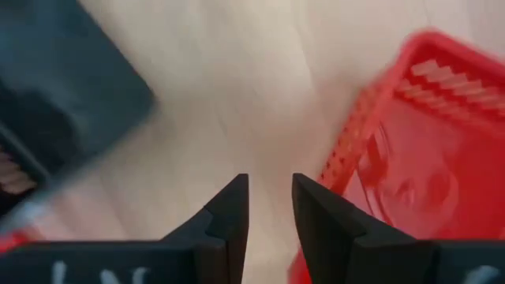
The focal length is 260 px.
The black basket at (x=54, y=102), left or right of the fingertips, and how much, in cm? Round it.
left by 13cm
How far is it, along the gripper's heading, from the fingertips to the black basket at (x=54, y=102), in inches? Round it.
2in
